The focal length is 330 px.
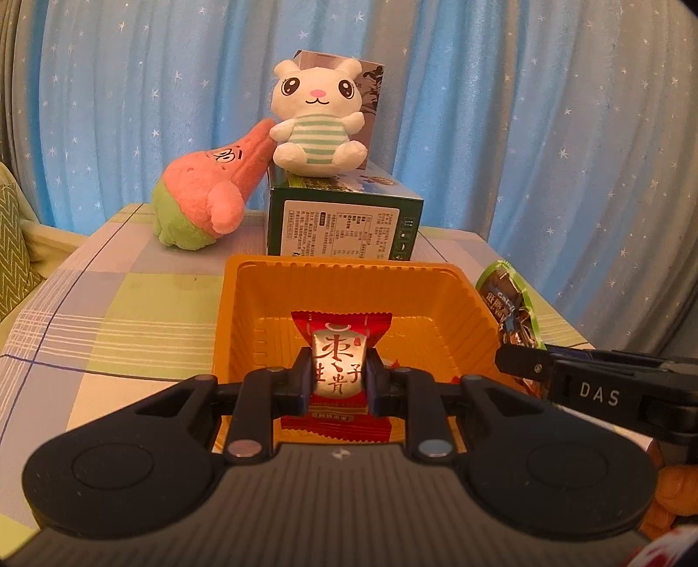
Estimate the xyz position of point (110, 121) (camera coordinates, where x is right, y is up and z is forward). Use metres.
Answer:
(-0.668, 0.450, 0.689)

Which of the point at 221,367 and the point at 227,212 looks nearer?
the point at 221,367

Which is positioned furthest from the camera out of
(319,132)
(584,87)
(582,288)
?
(582,288)

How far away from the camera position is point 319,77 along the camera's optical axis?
370 mm

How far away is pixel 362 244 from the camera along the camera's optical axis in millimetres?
437

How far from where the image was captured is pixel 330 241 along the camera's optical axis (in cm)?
42.4

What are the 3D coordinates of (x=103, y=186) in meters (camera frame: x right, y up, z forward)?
(-0.757, 0.284, 0.810)

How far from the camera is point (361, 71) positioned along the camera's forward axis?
416mm

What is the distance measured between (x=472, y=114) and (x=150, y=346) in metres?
0.748

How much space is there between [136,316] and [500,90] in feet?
2.502

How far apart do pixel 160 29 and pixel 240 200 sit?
0.602 metres

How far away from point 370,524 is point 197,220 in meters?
0.440

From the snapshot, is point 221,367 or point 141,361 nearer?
point 221,367

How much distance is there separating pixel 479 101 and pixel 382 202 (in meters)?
0.441

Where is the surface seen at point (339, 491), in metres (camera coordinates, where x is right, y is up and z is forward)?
(0.000, -0.038, 0.049)

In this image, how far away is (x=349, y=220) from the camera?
0.415m

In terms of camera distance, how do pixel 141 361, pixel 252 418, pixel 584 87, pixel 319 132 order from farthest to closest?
pixel 584 87 > pixel 319 132 > pixel 141 361 > pixel 252 418

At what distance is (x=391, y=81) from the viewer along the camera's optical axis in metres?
0.554

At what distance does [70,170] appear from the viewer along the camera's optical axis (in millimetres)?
774

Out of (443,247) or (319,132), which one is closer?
(319,132)

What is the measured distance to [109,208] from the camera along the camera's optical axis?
0.853 meters

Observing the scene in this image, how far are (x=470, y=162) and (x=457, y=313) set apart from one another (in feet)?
1.578

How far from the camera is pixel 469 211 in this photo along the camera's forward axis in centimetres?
73.2
